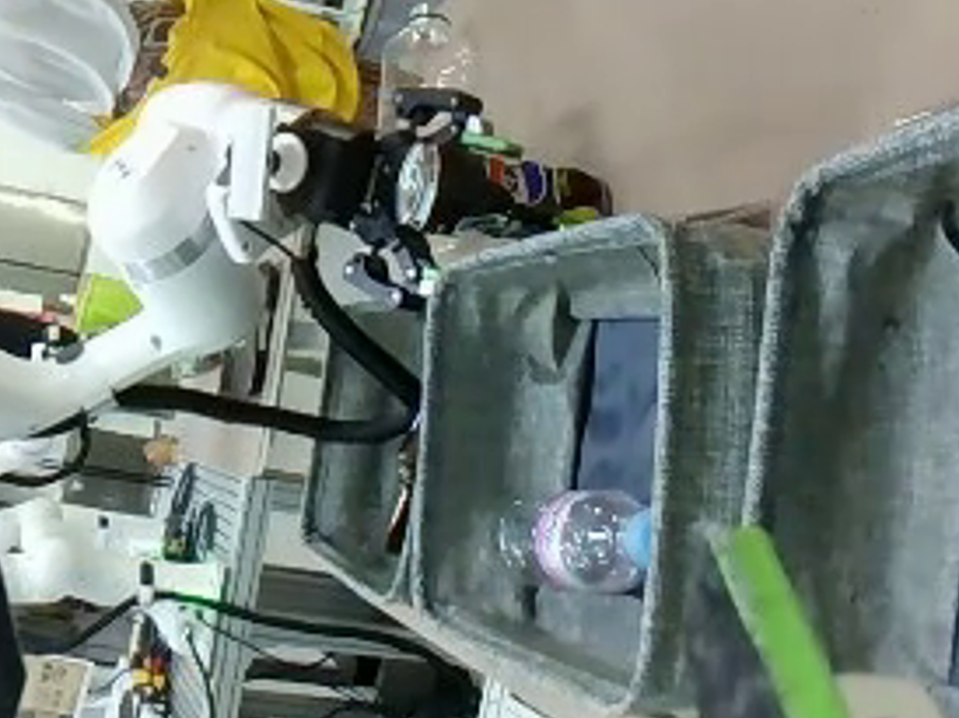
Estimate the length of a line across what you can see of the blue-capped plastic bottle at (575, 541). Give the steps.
True span: about 5.3 cm
Edges: (575, 492), (575, 590)
Apparent span = 590 - 492 = 98 px
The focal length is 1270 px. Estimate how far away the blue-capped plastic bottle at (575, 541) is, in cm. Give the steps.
Distance = focal length * true span / apparent span = 1270 * 5.3 / 98 = 68.7 cm
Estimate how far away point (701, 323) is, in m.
0.51
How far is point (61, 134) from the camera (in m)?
2.73
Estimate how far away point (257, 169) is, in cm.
83.0
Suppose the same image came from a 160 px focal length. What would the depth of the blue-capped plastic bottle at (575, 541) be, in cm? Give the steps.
Distance = focal length * true span / apparent span = 160 * 5.3 / 98 = 8.7 cm
